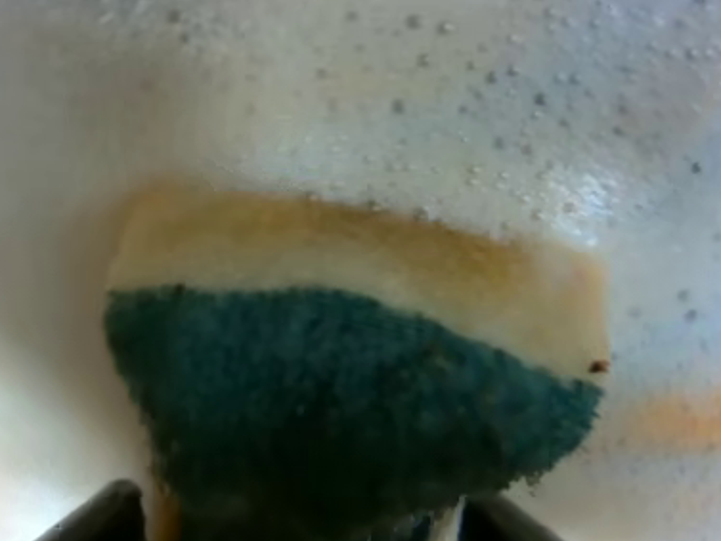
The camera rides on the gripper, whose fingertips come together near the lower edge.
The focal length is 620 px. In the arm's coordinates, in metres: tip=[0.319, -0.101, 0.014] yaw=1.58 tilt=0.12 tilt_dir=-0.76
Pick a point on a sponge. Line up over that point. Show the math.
Sponge: pixel (362, 350)
Spot straight below the gripper: (297, 515)
Offset right in the image: about 0.008 m
Offset up in the image: about 0.036 m
Image right, in the arm's axes = (cos(yaw), sin(yaw)) = (cos(1.58), sin(1.58)) = (-0.009, 1.000)
Image up, in the arm's axes = (-sin(yaw), cos(yaw)) = (-1.000, -0.009)
Move = offset right * image right + offset up * image up = 0.008 * (-0.009, 1.000) + 0.036 * (-1.000, -0.009) = (-0.036, 0.008) m
Goal = tip + move = (0.319, -0.101) + (-0.036, 0.008) = (0.283, -0.093) m
Distance to move = sqrt((-0.036)^2 + 0.008^2) = 0.037 m
Lined up already (within 0.02 m)? 0.037 >= 0.02, so no
